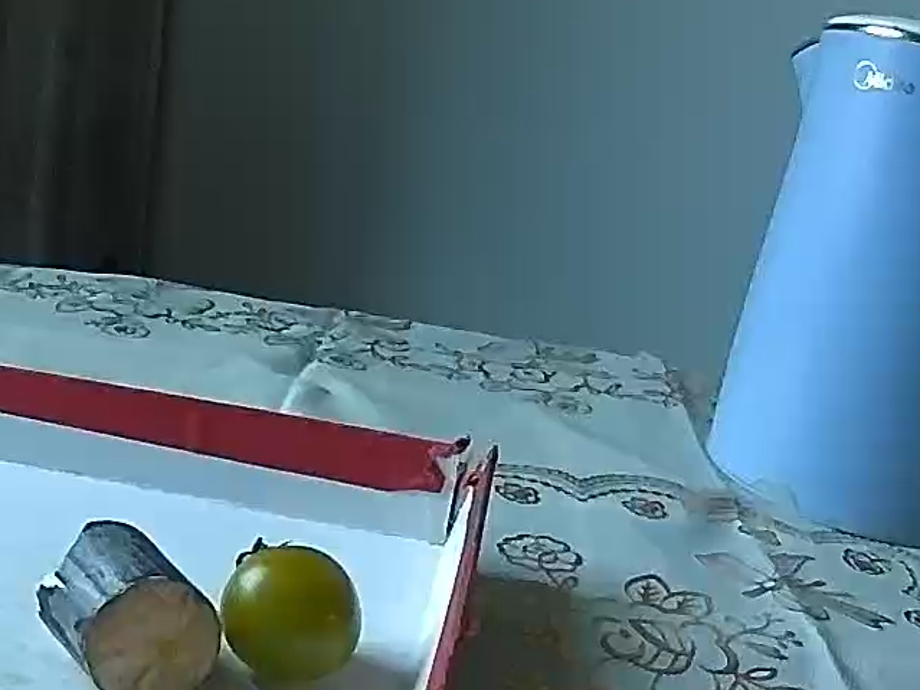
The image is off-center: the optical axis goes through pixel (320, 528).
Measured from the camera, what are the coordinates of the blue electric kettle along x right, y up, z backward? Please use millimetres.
[254, 85, -418]
